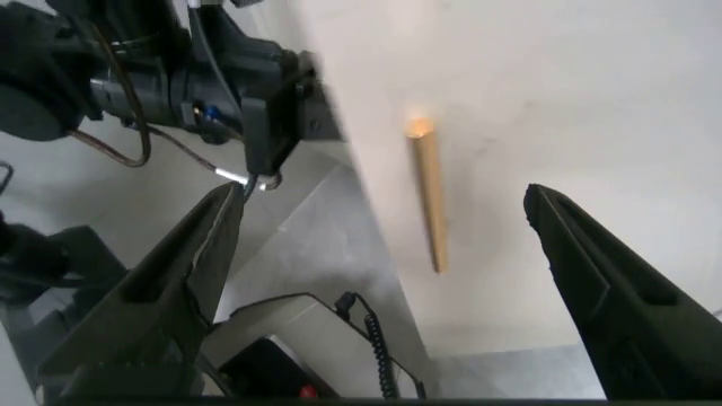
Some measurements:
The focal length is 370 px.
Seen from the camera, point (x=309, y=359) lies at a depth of 31in.
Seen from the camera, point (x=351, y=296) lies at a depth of 33in.
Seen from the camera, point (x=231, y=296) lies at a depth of 36in.
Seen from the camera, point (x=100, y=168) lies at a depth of 25in.
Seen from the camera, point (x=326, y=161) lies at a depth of 41in.
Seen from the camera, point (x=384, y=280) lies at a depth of 33in.
